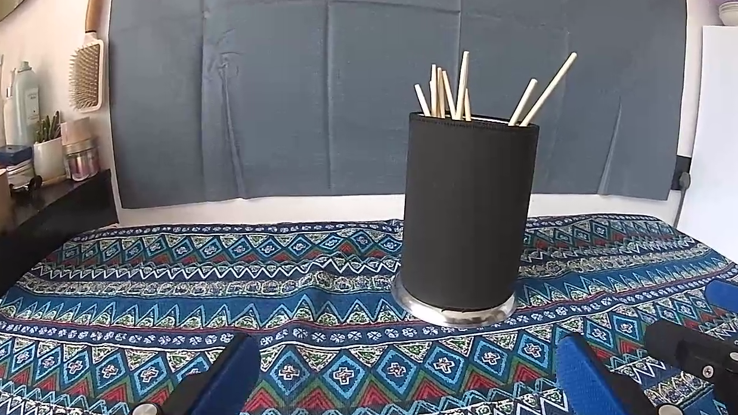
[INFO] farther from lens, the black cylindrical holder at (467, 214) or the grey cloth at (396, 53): the grey cloth
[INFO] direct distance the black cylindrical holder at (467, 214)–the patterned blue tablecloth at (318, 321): 145 mm
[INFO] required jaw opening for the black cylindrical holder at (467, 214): 100 mm
